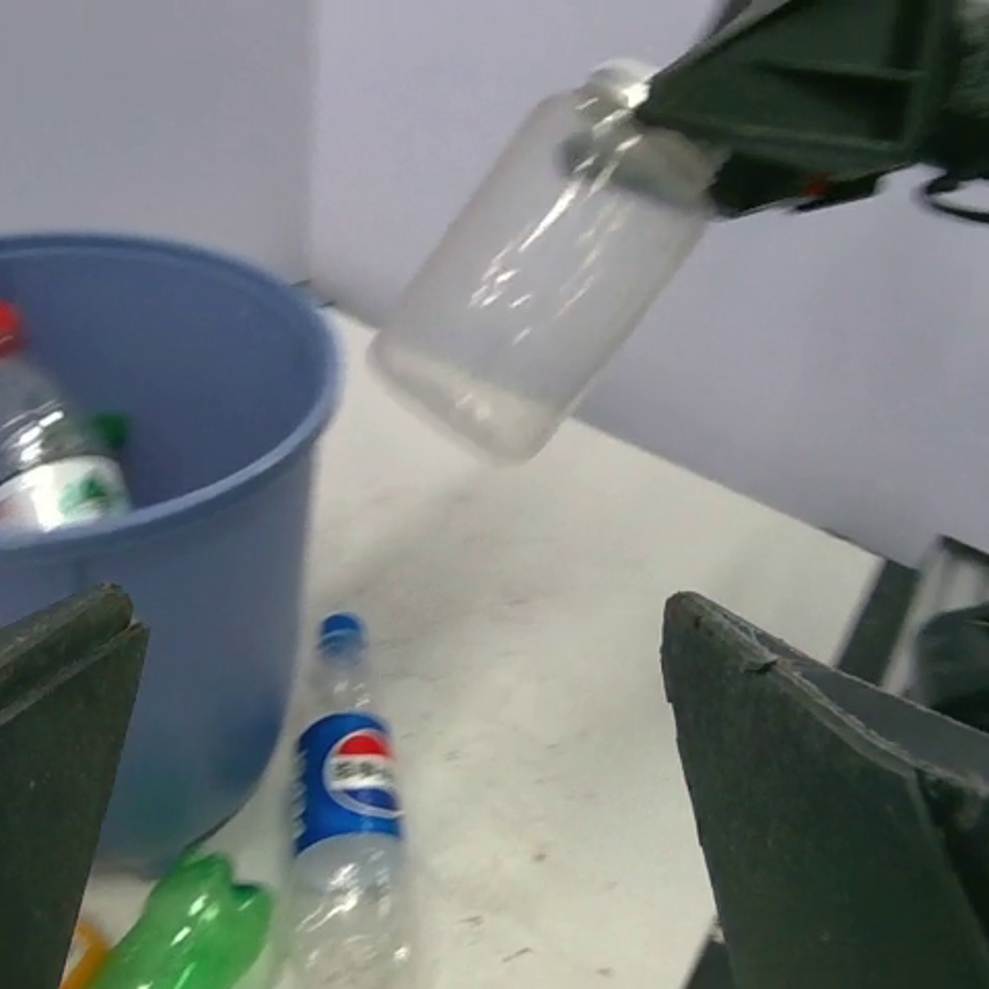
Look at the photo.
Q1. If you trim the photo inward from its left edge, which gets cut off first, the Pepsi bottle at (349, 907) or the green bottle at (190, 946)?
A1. The green bottle.

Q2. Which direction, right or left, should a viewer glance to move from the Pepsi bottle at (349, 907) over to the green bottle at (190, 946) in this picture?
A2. Left.

